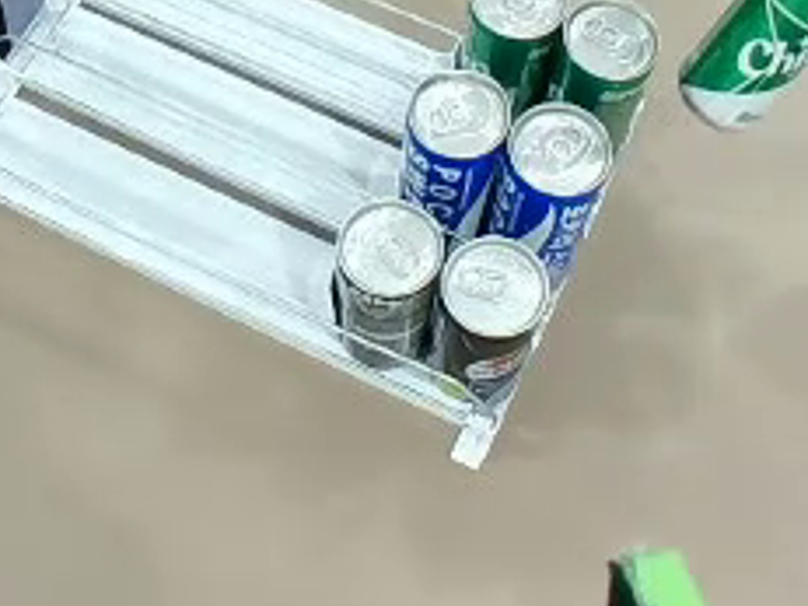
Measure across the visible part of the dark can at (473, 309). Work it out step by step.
Real size ≈ 4.9 cm
Edge pixels: (440, 296), (533, 335)
Size in pixels = sqrt((533 - 440)^2 + (335 - 296)^2) = 101 px
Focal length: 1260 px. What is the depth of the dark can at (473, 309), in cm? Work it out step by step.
Depth = focal length * real size / size in pixels = 1260 * 4.9 / 101 = 61.1 cm
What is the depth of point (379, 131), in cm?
76.7
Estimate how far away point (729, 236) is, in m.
0.734
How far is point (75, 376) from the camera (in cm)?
71.0
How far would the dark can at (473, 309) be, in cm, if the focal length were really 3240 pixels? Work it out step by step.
Depth = focal length * real size / size in pixels = 3240 * 4.9 / 101 = 157.2 cm
